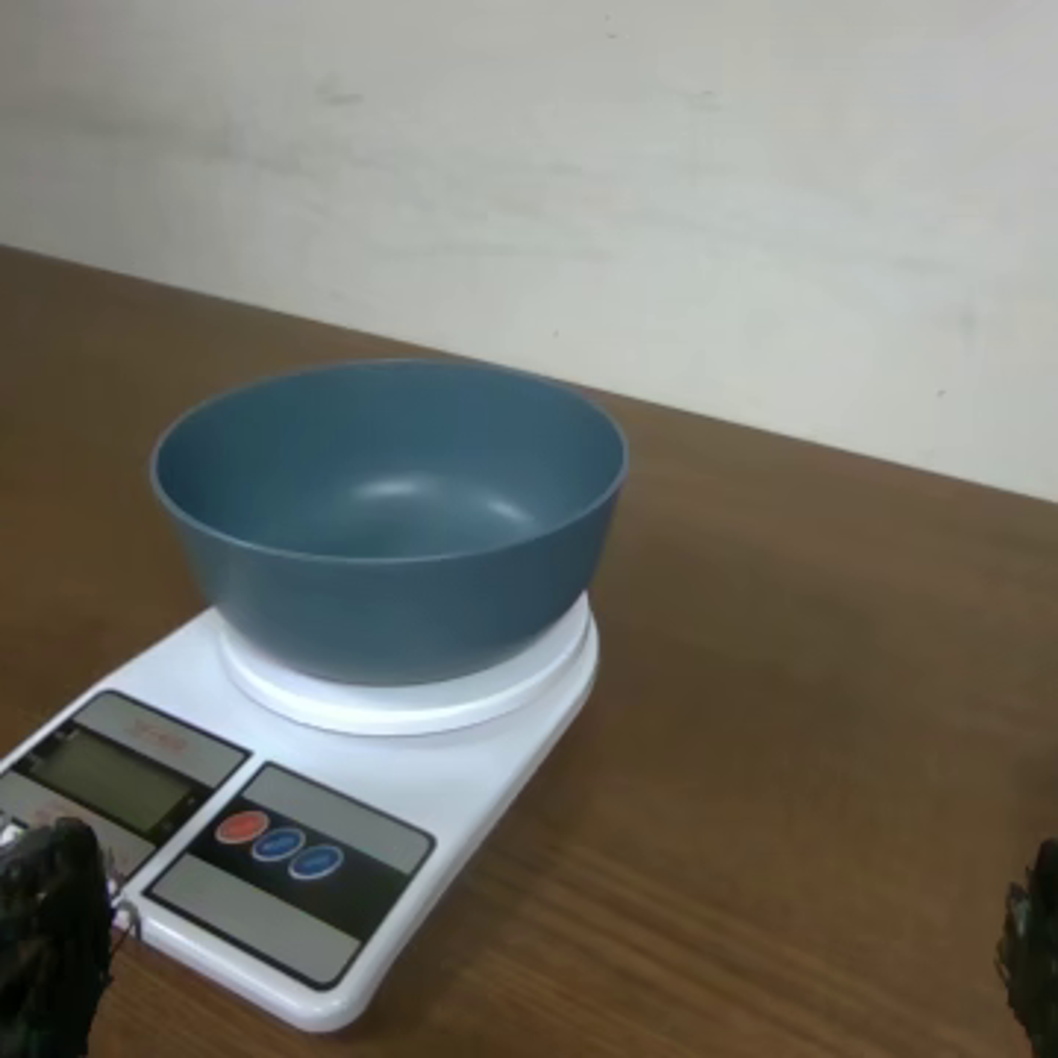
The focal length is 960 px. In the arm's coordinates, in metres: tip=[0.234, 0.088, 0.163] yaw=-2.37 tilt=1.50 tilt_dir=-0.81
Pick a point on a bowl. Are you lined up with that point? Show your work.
Bowl: at (389, 489)
Where the gripper would land if lowered vertically: below the image
Offset right in the image ≈ -0.076 m
Offset up in the image ≈ 0.313 m
Image right, in the arm's axes = (cos(yaw), sin(yaw)) = (cos(-2.37), sin(-2.37)) = (-0.717, -0.697)
Image up, in the arm's axes = (-sin(yaw), cos(yaw)) = (0.697, -0.717)
Move = offset right × image right + offset up × image up = -0.076 × (-0.717, -0.697) + 0.313 × (0.697, -0.717) = (0.273, -0.171) m
Goal = tip + move = (0.234, 0.088) + (0.273, -0.171) = (0.507, -0.083) m
Distance to move = √(0.273² + (-0.171)²) = 0.322 m
Lined up (within 0.02 m)? 0.322 ≥ 0.02, so no
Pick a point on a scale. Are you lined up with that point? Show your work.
Scale: at (292, 797)
Where the gripper would land if lowered vertically: below the image
Offset right in the image ≈ -0.081 m
Offset up in the image ≈ 0.159 m
Image right, in the arm's axes = (cos(yaw), sin(yaw)) = (cos(-2.37), sin(-2.37)) = (-0.717, -0.697)
Image up, in the arm's axes = (-sin(yaw), cos(yaw)) = (0.697, -0.717)
Move = offset right × image right + offset up × image up = -0.081 × (-0.717, -0.697) + 0.159 × (0.697, -0.717) = (0.169, -0.058) m
Goal = tip + move = (0.234, 0.088) + (0.169, -0.058) = (0.403, 0.030) m
Distance to move = √(0.169² + (-0.058)²) = 0.179 m
Lined up (within 0.02 m)? 0.179 ≥ 0.02, so no
